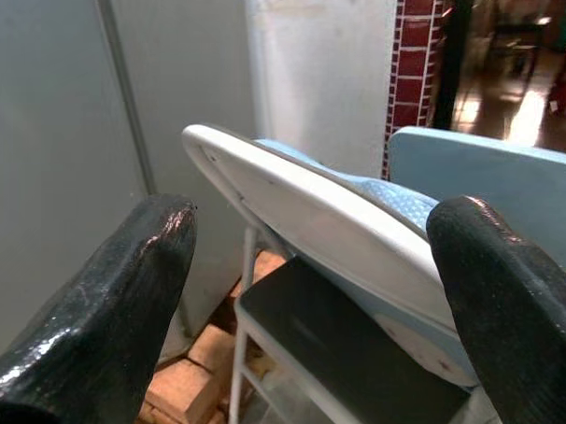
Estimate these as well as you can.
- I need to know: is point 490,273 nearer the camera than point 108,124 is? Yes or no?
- Yes
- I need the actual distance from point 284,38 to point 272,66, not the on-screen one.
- Around 0.084 metres
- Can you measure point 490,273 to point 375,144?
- Around 0.844 metres
